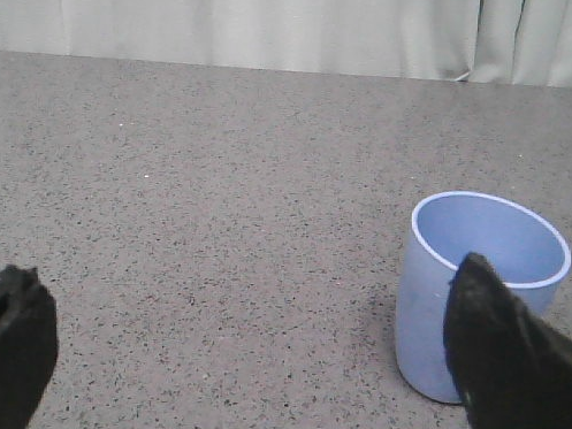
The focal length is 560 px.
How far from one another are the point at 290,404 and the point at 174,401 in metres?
0.065

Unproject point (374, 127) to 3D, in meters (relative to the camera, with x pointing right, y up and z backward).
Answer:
(0.098, 0.097, -0.627)

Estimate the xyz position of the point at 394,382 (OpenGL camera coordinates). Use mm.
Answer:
(65, -101, -347)

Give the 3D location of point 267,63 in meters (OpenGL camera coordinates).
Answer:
(-0.024, 0.199, -0.738)

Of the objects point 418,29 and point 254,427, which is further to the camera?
point 418,29

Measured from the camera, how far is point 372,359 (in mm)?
360

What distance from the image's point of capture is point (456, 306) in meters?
0.105

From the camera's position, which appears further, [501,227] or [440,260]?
[501,227]

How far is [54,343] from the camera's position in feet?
0.325

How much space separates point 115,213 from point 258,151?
6.49 inches

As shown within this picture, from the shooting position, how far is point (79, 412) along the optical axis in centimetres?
30.9

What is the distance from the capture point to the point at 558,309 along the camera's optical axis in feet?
1.359

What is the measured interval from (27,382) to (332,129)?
54.3cm

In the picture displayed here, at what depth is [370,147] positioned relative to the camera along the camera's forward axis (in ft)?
1.923

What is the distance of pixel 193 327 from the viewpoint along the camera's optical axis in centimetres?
36.6

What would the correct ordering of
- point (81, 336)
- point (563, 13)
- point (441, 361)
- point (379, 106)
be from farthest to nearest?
point (563, 13) → point (379, 106) → point (81, 336) → point (441, 361)

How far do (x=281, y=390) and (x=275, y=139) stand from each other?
30.7 centimetres

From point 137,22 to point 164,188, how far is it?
0.306 m

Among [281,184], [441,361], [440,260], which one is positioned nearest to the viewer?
[440,260]

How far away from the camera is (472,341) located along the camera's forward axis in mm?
99

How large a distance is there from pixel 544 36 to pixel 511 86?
72mm

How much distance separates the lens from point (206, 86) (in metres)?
0.673
